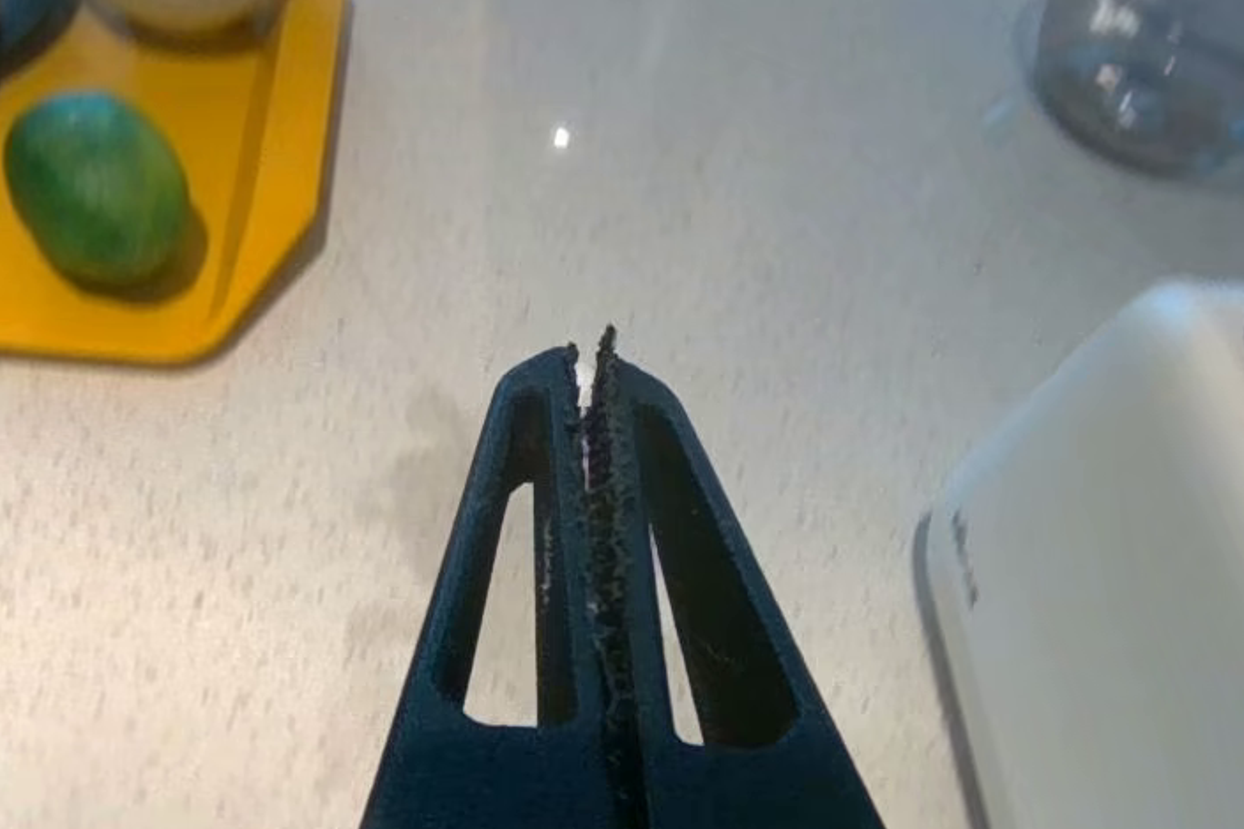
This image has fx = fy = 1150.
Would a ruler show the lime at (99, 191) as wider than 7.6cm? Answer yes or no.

no

